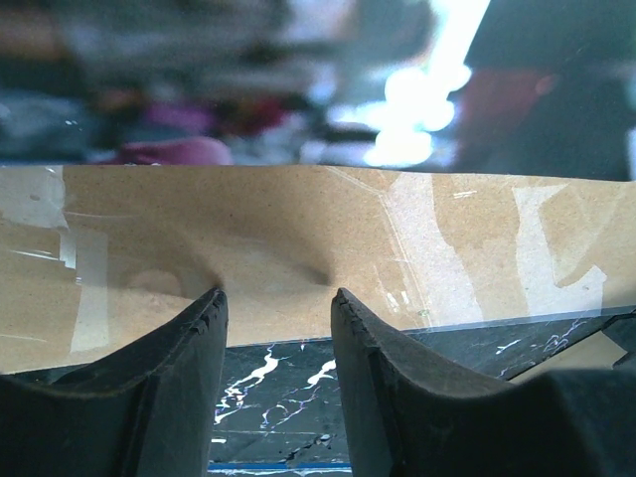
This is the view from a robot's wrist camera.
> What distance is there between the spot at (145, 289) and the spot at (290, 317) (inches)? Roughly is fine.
Just about 2 in.
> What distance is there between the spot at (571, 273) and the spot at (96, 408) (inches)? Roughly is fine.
Just about 8 in.
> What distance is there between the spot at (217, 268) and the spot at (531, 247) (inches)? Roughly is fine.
Just about 5 in.
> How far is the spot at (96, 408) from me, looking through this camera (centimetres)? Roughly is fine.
Its depth is about 4 cm.
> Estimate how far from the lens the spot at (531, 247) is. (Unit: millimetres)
Close to 165 mm.
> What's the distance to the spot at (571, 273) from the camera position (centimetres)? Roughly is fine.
Roughly 19 cm.
